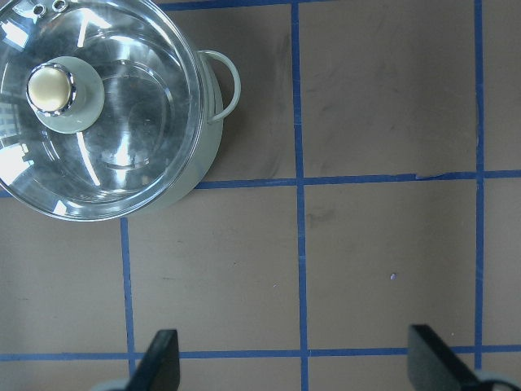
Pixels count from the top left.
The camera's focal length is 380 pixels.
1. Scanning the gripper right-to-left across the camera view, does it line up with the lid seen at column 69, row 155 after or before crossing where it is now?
after
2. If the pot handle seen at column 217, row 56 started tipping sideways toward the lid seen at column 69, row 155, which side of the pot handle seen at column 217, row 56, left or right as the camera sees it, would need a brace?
left
